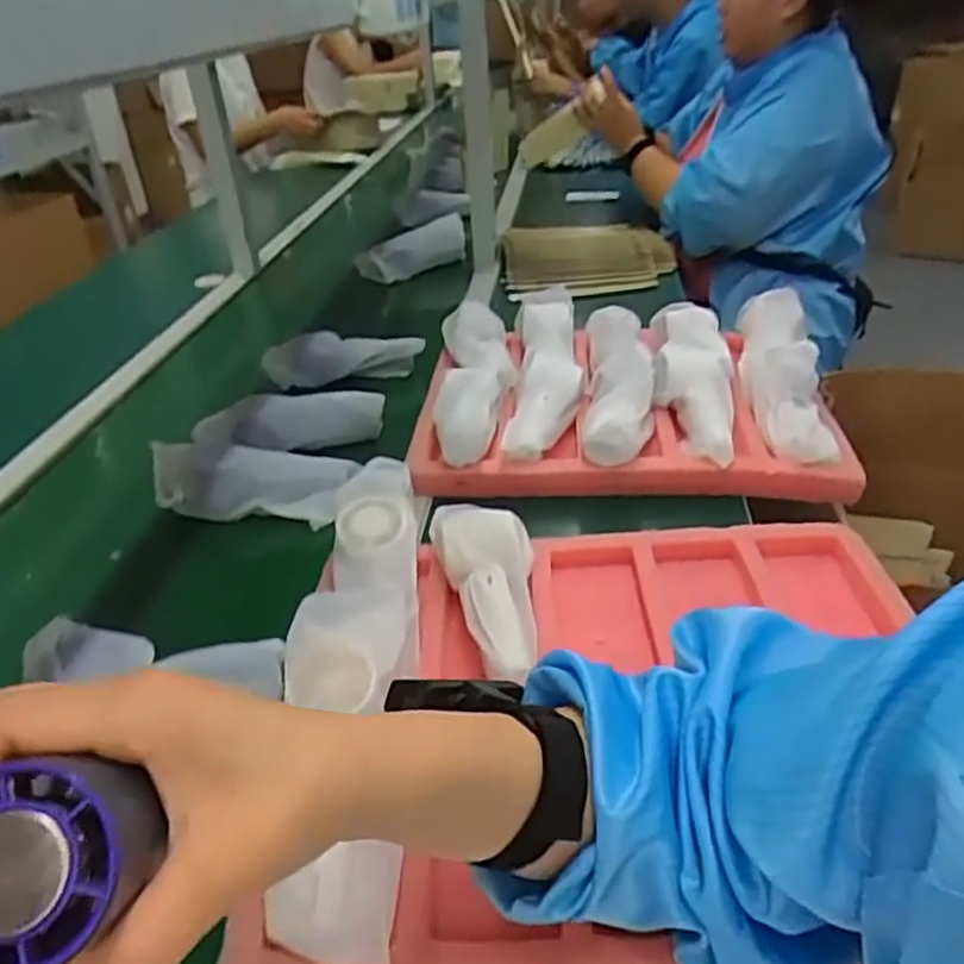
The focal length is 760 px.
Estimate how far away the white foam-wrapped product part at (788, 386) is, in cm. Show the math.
Edges: (766, 291), (801, 463)
Real size: about 19.3 cm
Size in pixels = sqrt((801 - 766)^2 + (463 - 291)^2) = 176 px
Distance = focal length * real size / size in pixels = 760 * 19.3 / 176 = 83.3 cm
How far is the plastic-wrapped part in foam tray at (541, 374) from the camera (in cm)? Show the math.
Edges: (559, 286), (536, 460)
Real size: about 19.8 cm
Size in pixels = sqrt((559 - 536)^2 + (460 - 286)^2) = 176 px
Distance = focal length * real size / size in pixels = 760 * 19.8 / 176 = 85.5 cm
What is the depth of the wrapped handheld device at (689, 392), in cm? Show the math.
Edges: (690, 302), (697, 456)
Real size: about 16.8 cm
Size in pixels = sqrt((697 - 690)^2 + (456 - 302)^2) = 154 px
Distance = focal length * real size / size in pixels = 760 * 16.8 / 154 = 82.9 cm
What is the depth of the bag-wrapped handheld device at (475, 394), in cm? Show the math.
Edges: (479, 301), (461, 467)
Real size: about 18.8 cm
Size in pixels = sqrt((479 - 461)^2 + (467 - 301)^2) = 167 px
Distance = focal length * real size / size in pixels = 760 * 18.8 / 167 = 85.6 cm
